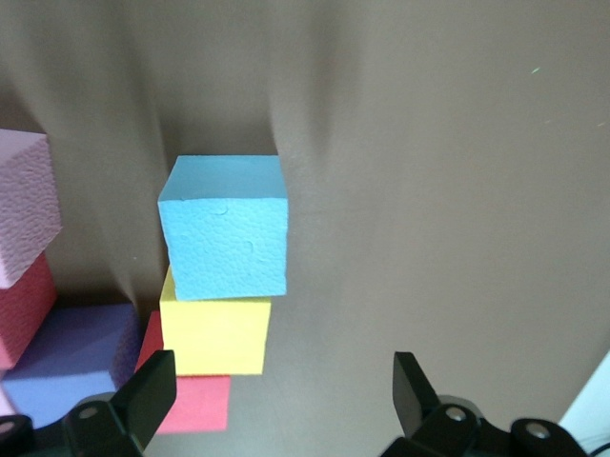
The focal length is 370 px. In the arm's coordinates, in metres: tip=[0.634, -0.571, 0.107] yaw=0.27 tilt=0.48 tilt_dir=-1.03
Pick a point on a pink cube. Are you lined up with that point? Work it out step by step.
Pink cube: at (26, 304)
Going straight down, the gripper lands at: (270, 240)
Offset right in the picture ≈ -0.148 m
Offset up in the picture ≈ -0.010 m
Picture right, in the arm's axes = (cos(yaw), sin(yaw)) = (cos(0.27), sin(0.27)) = (0.964, 0.267)
Picture up, in the arm's axes = (-sin(yaw), cos(yaw)) = (-0.267, 0.964)
Move = offset right × picture right + offset up × picture up = -0.148 × (0.964, 0.267) + (-0.010) × (-0.267, 0.964) = (-0.140, -0.049) m
New position = tip + move = (0.634, -0.571) + (-0.140, -0.049) = (0.494, -0.620) m
Distance to move = √((-0.140)² + (-0.049)²) = 0.148 m
Lined up (within 0.02 m)? 0.148 ≥ 0.02, so no
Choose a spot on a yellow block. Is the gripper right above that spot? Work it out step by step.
Yellow block: at (216, 337)
Going straight down, the gripper lands at: (270, 240)
Offset right in the picture ≈ -0.036 m
Offset up in the picture ≈ -0.026 m
Picture right, in the arm's axes = (cos(yaw), sin(yaw)) = (cos(0.27), sin(0.27)) = (0.964, 0.267)
Picture up, in the arm's axes = (-sin(yaw), cos(yaw)) = (-0.267, 0.964)
Move = offset right × picture right + offset up × picture up = -0.036 × (0.964, 0.267) + (-0.026) × (-0.267, 0.964) = (-0.028, -0.035) m
New position = tip + move = (0.634, -0.571) + (-0.028, -0.035) = (0.606, -0.606) m
Distance to move = √((-0.028)² + (-0.035)²) = 0.045 m
Lined up (within 0.02 m)? 0.045 ≥ 0.02, so no
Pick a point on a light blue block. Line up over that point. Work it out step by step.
Light blue block: at (223, 204)
Going straight down, the gripper lands at: (270, 240)
Offset right in the picture ≈ -0.020 m
Offset up in the picture ≈ 0.063 m
Picture right, in the arm's axes = (cos(yaw), sin(yaw)) = (cos(0.27), sin(0.27)) = (0.964, 0.267)
Picture up, in the arm's axes = (-sin(yaw), cos(yaw)) = (-0.267, 0.964)
Move = offset right × picture right + offset up × picture up = -0.020 × (0.964, 0.267) + 0.063 × (-0.267, 0.964) = (-0.036, 0.055) m
New position = tip + move = (0.634, -0.571) + (-0.036, 0.055) = (0.598, -0.516) m
Distance to move = √((-0.036)² + 0.055²) = 0.066 m
Lined up to begin with (within 0.02 m)? 0.066 ≥ 0.02, so no
